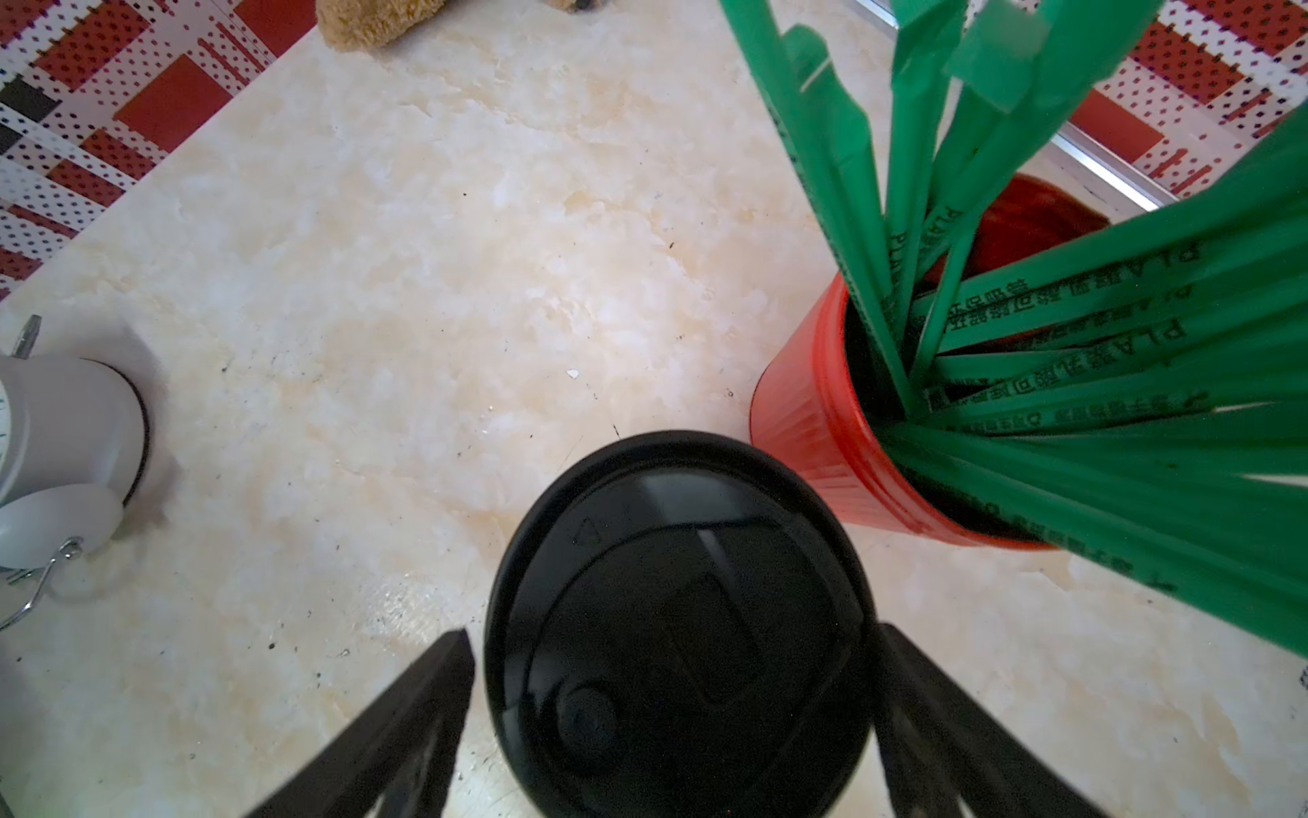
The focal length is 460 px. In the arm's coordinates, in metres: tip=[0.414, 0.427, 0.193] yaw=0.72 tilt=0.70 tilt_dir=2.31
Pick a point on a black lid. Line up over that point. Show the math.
Black lid: at (680, 609)
Going straight down, the gripper lands at: (661, 664)
Offset right in the picture ~ 0.004 m
Offset up in the picture ~ 0.011 m
Picture right, in the arm's axes = (cos(yaw), sin(yaw)) = (cos(0.72), sin(0.72)) = (0.752, 0.659)
Picture up, in the arm's axes = (-sin(yaw), cos(yaw)) = (-0.659, 0.752)
Move = offset right * picture right + offset up * picture up = 0.004 * (0.752, 0.659) + 0.011 * (-0.659, 0.752) = (-0.004, 0.011) m
Target = tip + move = (0.414, 0.427) + (-0.004, 0.011) = (0.410, 0.438) m
Distance to move = sqrt((-0.004)**2 + 0.011**2) = 0.012 m
Lined up already (within 0.02 m)? 0.012 < 0.02, so yes
